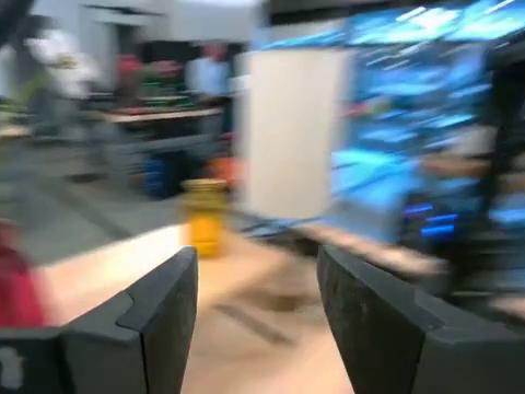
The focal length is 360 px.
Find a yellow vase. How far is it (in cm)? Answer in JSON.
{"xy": [206, 198], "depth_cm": 45.7}
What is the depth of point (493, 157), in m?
0.502
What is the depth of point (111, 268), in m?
0.440
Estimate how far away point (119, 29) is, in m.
3.921
